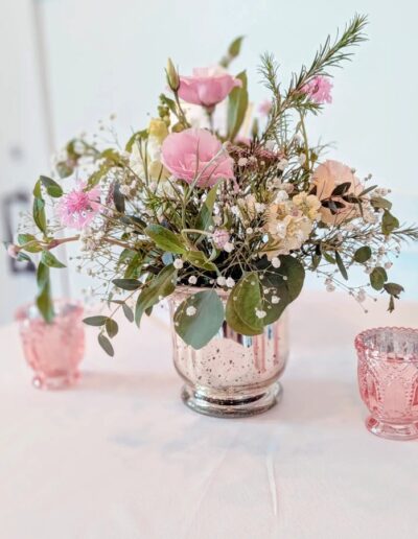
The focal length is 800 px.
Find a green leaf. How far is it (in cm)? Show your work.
Location: (237, 107)
Edges: (231, 140), (244, 71)
Size in the image = √((244 − 231)² + (140 − 71)²) = 70 px
Real size ≈ 6.8 cm
Distance = focal length × real size ÷ size in the image = 800 × 6.8 ÷ 70 = 77.7 cm
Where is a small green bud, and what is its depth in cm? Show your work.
Location: (172, 76)
Edges: (168, 59), (176, 91)
Size in the image = √((176 − 168)² + (91 − 59)²) = 33 px
Real size ≈ 2.7 cm
Distance = focal length × real size ÷ size in the image = 800 × 2.7 ÷ 33 = 65.5 cm
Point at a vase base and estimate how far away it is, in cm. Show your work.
Location: (232, 402)
Edges: (185, 403), (280, 399)
Size in the image = √((280 − 185)² + (403 − 399)²) = 95 px
Real size ≈ 8.1 cm
Distance = focal length × real size ÷ size in the image = 800 × 8.1 ÷ 95 = 68.2 cm
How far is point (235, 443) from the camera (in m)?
0.637
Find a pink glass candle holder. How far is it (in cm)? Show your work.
Location: (53, 344)
Edges: (54, 302), (55, 389)
Size in the image = √((55 − 54)² + (389 − 302)²) = 87 px
Real size ≈ 8.3 cm
Distance = focal length × real size ÷ size in the image = 800 × 8.3 ÷ 87 = 76.3 cm
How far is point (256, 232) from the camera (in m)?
0.600
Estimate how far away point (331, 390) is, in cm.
71.7
